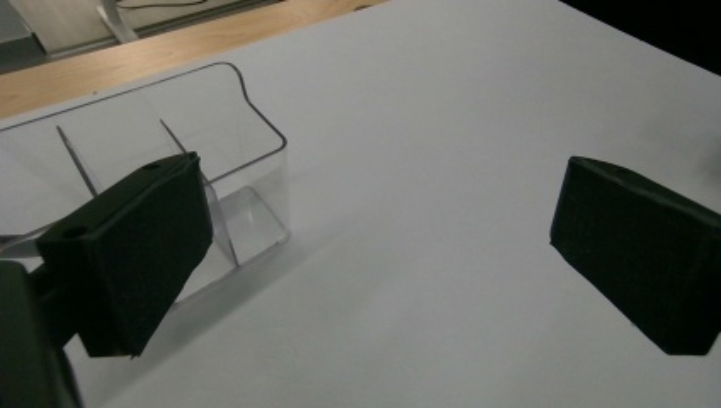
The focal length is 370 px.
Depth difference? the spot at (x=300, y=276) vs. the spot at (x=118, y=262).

18 cm

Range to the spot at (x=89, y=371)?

19 cm

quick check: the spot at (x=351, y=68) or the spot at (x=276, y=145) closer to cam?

the spot at (x=276, y=145)

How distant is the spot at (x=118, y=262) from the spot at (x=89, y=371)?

18 cm

